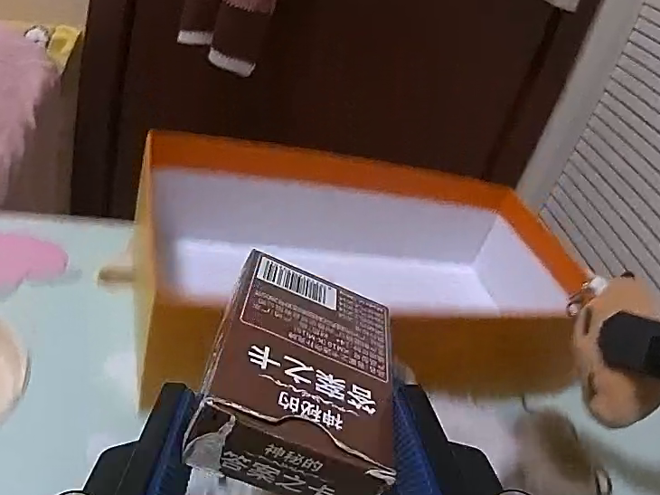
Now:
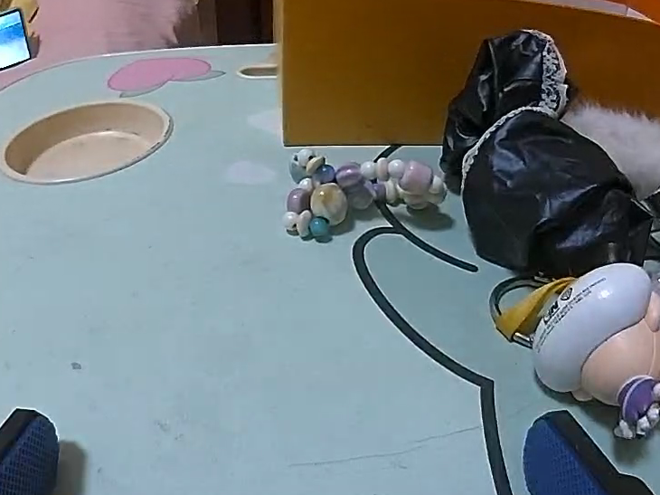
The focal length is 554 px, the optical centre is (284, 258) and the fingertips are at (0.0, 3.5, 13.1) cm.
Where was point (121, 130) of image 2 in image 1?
out of view
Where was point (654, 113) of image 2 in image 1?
[493, 377]
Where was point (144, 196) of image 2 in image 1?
[6, 474]
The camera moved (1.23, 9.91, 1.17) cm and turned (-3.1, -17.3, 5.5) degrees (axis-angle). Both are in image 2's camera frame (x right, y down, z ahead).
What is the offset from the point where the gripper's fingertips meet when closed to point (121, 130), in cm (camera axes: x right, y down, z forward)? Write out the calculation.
Match in image 1: out of view, so can't triangulate
Depth by eye ≈ 25.1 cm
Right of the camera ≈ -7.8 cm
Down from the camera ≈ -6.1 cm
Offset = (right, down, depth) − fingertips = (-7.8, -6.1, 25.1) − (0.0, 3.5, 13.1) = (-7.8, -9.6, 12.0) cm
Would closing now pinch that exact spot? no
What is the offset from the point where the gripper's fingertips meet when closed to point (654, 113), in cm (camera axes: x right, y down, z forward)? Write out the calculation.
Match in image 1: (493, 377)
Lens distortion: too large to triangulate
Depth by eye ≈ 21.1 cm
Right of the camera ≈ 17.3 cm
Down from the camera ≈ -6.8 cm
Offset = (right, down, depth) − fingertips = (17.3, -6.8, 21.1) − (0.0, 3.5, 13.1) = (17.3, -10.3, 8.0) cm
Would closing now pinch that exact spot? no
